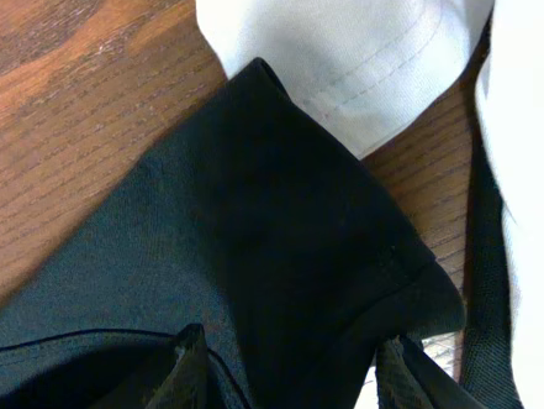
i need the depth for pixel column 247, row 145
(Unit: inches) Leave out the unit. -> 5
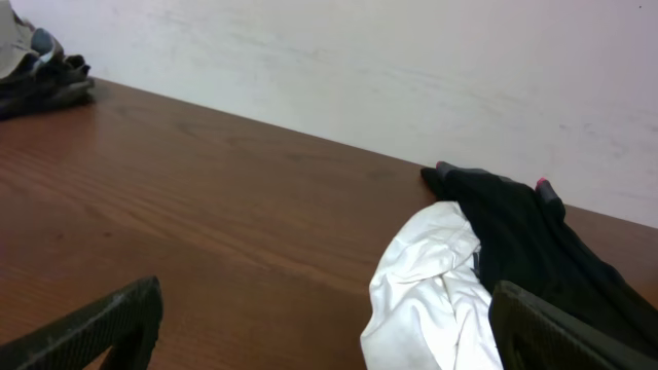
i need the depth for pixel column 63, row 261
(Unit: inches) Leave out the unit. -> 11
